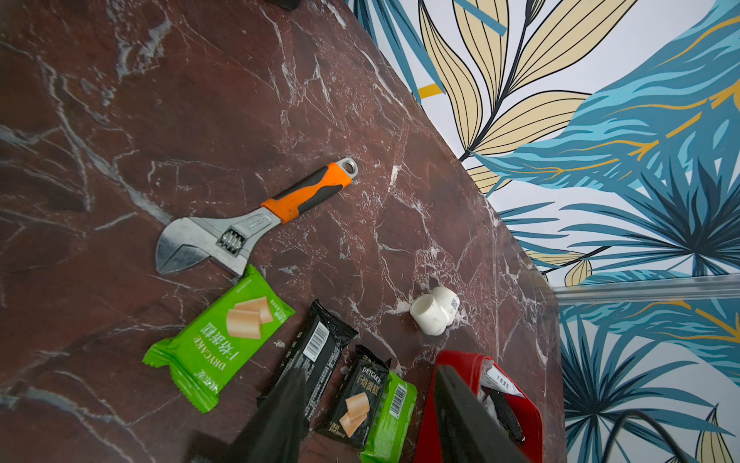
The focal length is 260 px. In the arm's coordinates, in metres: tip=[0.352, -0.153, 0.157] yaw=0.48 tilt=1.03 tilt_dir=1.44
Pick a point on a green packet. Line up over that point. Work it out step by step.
Green packet: pixel (214, 346)
Where the gripper would land: (243, 349)
Offset right in the picture ≈ -0.019 m
Offset up in the picture ≈ 0.003 m
Picture right, in the arm's axes = (cos(yaw), sin(yaw)) = (cos(0.48), sin(0.48)) = (0.887, 0.462)
Picture up, in the arm's axes = (-sin(yaw), cos(yaw)) = (-0.462, 0.887)
Move = offset right * picture right + offset up * picture up = -0.019 * (0.887, 0.462) + 0.003 * (-0.462, 0.887) = (-0.018, -0.006) m
Goal = tip + move = (0.352, -0.153) + (-0.018, -0.006) = (0.334, -0.159) m
Length of the move = sqrt((-0.018)^2 + (-0.006)^2) = 0.019 m
Lined up before moving (within 0.02 m)? 0.019 < 0.02, so yes
